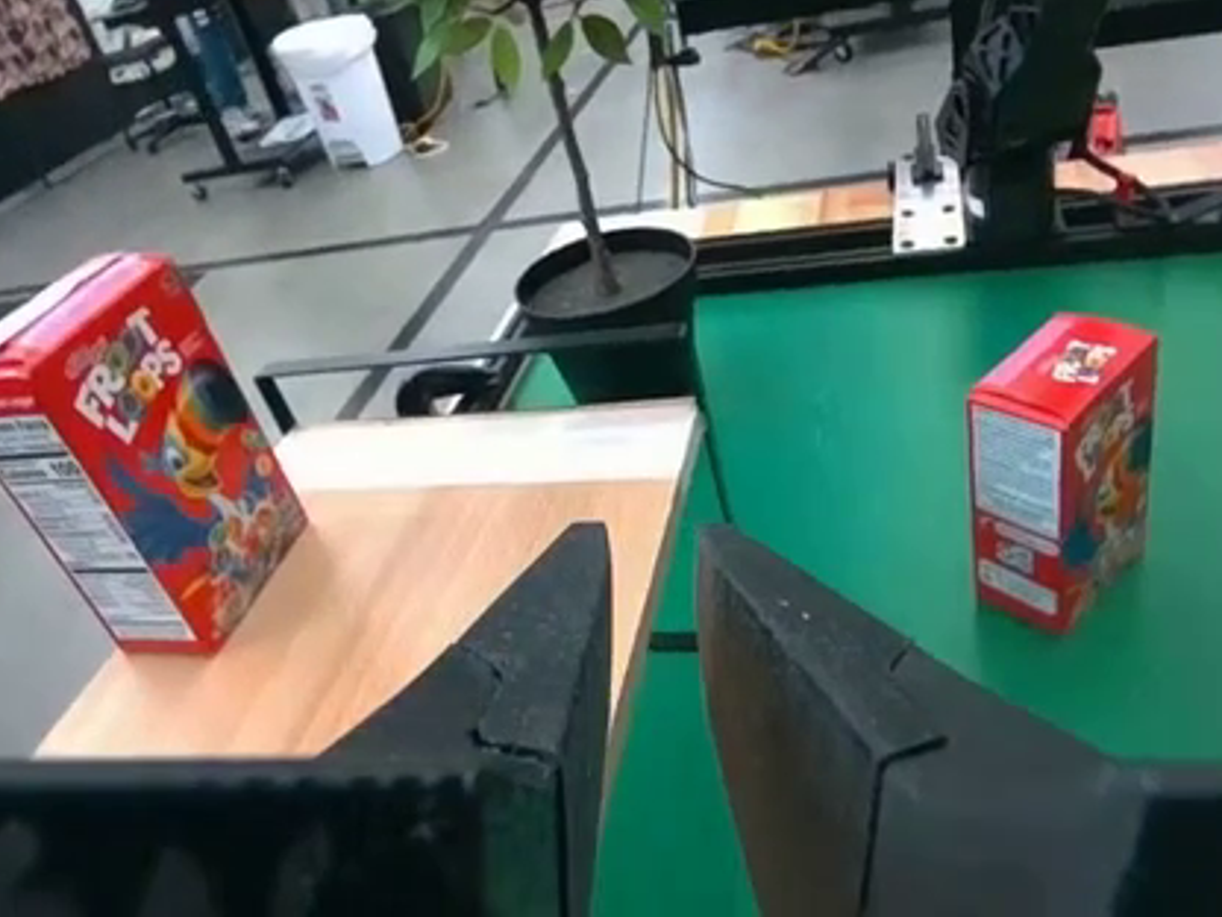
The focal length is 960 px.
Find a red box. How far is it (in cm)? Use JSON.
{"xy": [92, 398], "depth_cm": 28.8}
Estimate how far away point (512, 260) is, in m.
2.981
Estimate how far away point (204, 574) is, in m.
0.325
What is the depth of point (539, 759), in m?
0.058
